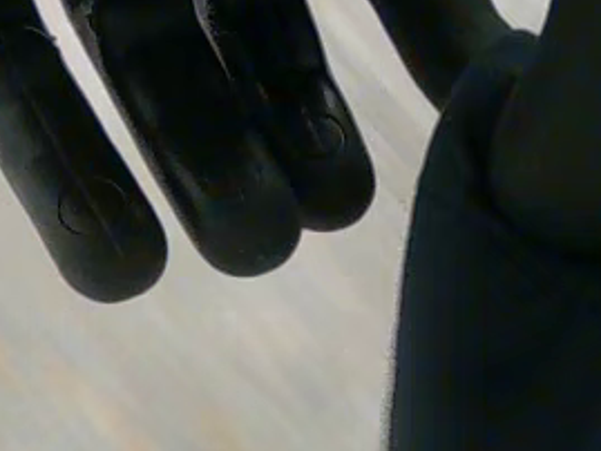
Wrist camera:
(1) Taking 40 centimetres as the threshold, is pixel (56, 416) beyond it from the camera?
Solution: yes
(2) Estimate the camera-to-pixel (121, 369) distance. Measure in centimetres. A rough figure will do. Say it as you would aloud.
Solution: seventy-one centimetres
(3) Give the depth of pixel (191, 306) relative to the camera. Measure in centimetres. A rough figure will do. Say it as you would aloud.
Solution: seventy-two centimetres
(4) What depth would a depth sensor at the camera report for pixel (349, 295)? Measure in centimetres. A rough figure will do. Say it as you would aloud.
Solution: seventy-three centimetres
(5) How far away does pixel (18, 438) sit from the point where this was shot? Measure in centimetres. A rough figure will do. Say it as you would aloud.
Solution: seventy centimetres
